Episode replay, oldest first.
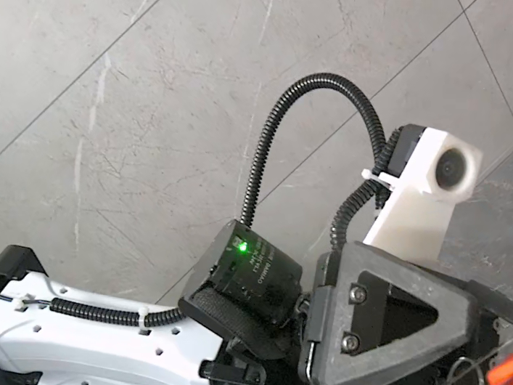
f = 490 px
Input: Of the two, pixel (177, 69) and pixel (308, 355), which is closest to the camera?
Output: Pixel (308, 355) is in front.
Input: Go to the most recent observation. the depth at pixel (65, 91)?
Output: 0.687 meters.
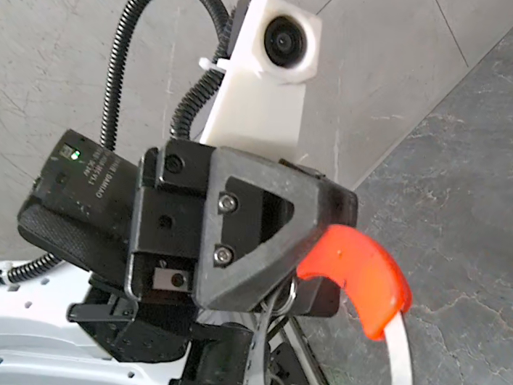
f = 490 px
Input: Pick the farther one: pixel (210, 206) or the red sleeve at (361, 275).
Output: My answer is pixel (210, 206).
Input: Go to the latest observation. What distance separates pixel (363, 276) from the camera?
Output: Somewhere near 0.146 meters.
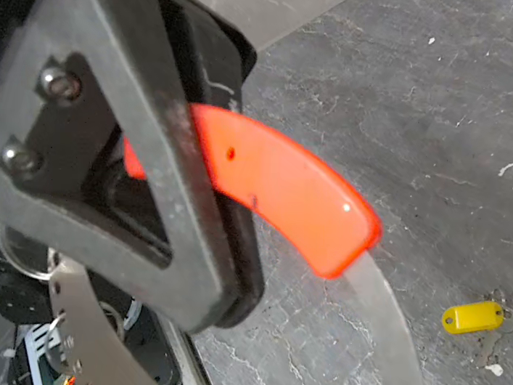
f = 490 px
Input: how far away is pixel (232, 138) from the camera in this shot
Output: Maybe 0.119 meters.
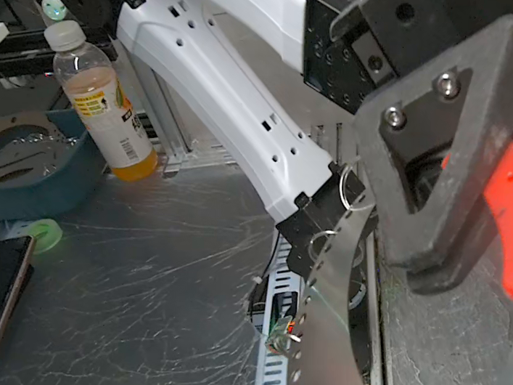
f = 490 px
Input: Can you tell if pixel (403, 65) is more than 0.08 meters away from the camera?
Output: Yep.
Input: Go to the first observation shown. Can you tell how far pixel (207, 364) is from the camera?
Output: About 0.351 meters.
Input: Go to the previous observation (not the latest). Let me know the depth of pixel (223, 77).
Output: I'd estimate 0.147 meters.
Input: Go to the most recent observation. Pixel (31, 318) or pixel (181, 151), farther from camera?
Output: pixel (181, 151)
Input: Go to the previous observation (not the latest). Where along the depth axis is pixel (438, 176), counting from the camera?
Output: 0.448 meters or so.
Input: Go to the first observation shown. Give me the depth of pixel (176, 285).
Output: The depth is 0.772 meters.
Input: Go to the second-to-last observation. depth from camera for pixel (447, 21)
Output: Approximately 0.578 meters.
